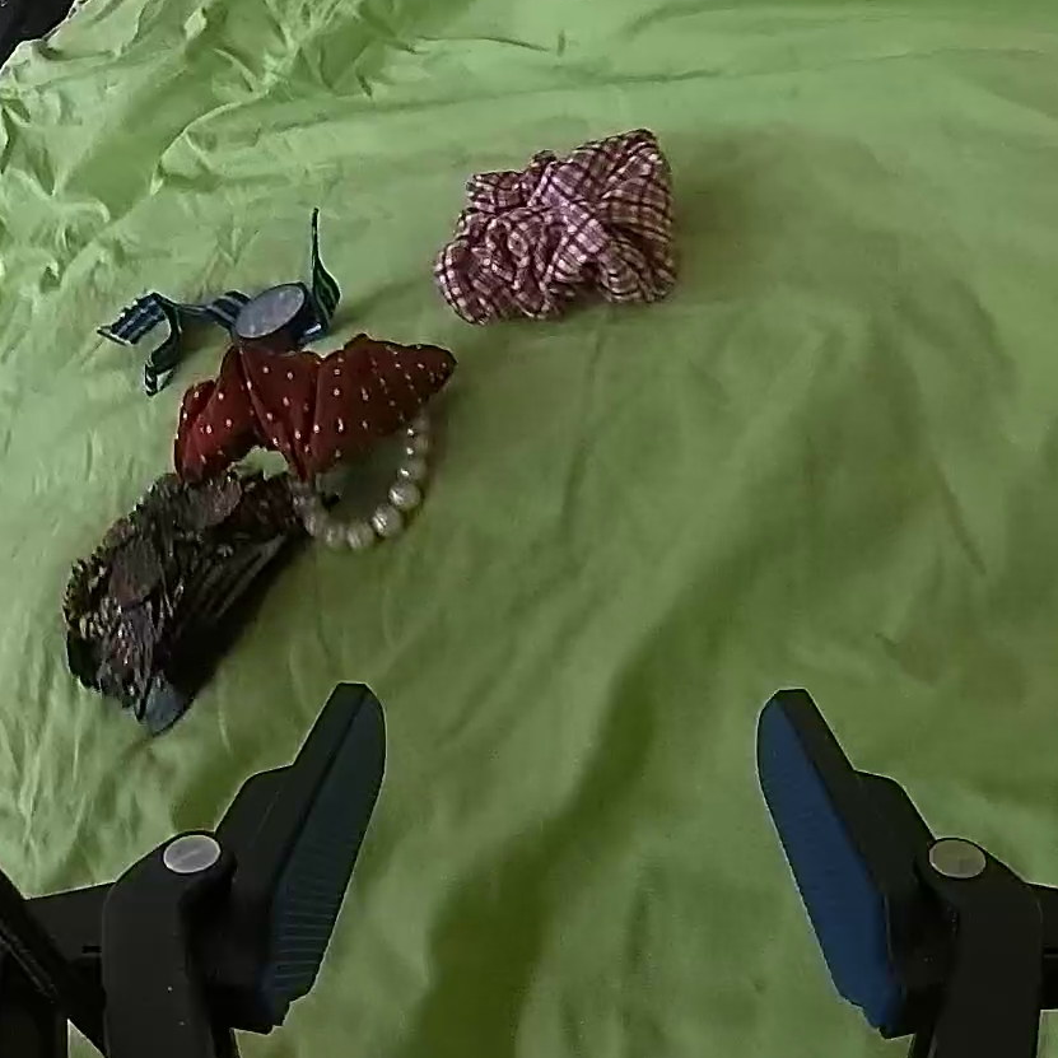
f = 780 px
### Suppose the red dotted scrunchie at (308,404) and the blue-striped watch were aligned directly in front of the lens, one behind the other. Which would be hidden, the blue-striped watch or the red dotted scrunchie at (308,404)?
The blue-striped watch.

### On which side should I place a label so it stays clear of the blue-striped watch, left or right?
Right.

### If someone looks at this photo as it is, which side, left or right, should they search for the blue-striped watch?
Left.

### Counting sideways only, which of the red dotted scrunchie at (308,404) or the checked scrunchie at (563,232) sits farther from the left side of the frame?
The checked scrunchie.

### Panning a tight window horizontally from the red dotted scrunchie at (308,404) toward the checked scrunchie at (563,232): is that a pan to the left or right?
Right.

### Which of the red dotted scrunchie at (308,404) or the checked scrunchie at (563,232) survives longer if the picture is cropped downward from its top?
The red dotted scrunchie.

